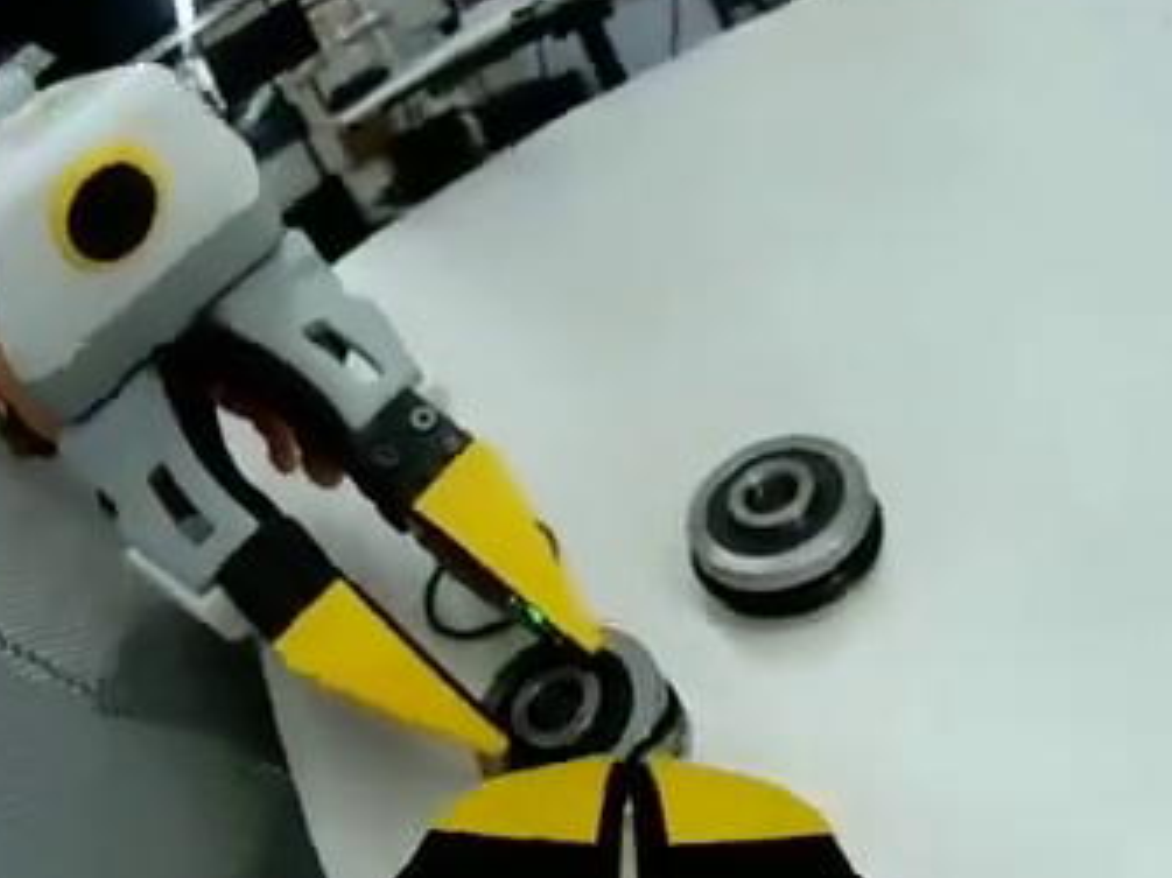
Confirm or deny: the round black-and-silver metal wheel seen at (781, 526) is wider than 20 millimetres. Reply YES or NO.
YES
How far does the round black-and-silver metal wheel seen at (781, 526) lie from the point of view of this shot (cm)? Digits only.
15.0
